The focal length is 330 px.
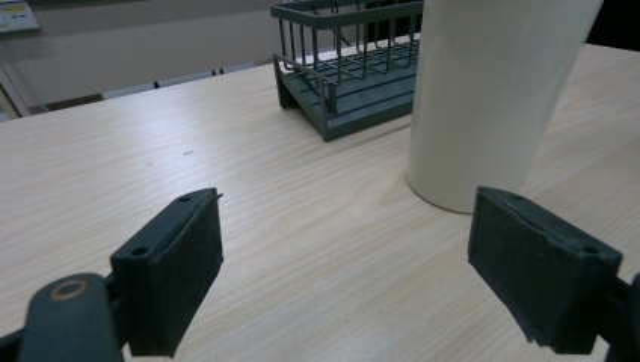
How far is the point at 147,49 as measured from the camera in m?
1.37

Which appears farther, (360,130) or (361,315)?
(360,130)

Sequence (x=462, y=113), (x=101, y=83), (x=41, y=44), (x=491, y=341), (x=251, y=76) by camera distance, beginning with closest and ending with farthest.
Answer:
(x=491, y=341) < (x=462, y=113) < (x=251, y=76) < (x=41, y=44) < (x=101, y=83)

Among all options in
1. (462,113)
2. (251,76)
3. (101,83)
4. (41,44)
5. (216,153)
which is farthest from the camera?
(101,83)

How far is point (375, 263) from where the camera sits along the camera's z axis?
0.601ft

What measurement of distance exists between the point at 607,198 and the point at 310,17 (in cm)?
24.3

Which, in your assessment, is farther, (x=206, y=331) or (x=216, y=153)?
(x=216, y=153)

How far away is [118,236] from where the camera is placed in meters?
0.21

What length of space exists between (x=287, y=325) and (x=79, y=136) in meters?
0.31

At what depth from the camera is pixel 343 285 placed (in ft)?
0.56

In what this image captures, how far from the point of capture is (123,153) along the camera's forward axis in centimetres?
30.0

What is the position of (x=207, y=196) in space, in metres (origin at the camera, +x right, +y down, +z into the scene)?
(-0.031, 0.004, 0.090)

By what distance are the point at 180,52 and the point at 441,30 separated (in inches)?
59.99

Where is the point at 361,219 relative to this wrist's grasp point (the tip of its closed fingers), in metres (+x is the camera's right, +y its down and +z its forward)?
(0.017, 0.017, 0.099)

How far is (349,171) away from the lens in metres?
0.26

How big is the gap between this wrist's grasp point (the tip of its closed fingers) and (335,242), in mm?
89

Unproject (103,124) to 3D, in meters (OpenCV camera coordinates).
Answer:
(-0.236, -0.062, 0.355)

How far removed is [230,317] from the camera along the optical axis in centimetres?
16.2

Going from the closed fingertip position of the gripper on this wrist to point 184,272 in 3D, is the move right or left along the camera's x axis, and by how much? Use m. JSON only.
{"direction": "left", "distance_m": 0.041}

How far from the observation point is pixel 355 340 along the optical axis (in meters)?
0.15

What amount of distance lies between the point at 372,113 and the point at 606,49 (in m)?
0.45

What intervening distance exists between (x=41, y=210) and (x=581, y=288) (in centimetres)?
31.3

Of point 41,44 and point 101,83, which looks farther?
point 101,83

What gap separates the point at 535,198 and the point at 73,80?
5.330ft

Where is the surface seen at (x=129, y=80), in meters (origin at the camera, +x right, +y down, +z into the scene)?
(-0.821, -0.432, 1.399)

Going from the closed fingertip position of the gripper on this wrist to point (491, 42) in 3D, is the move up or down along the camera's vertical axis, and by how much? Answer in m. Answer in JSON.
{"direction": "up", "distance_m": 0.072}

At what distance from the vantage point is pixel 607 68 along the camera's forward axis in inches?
16.69
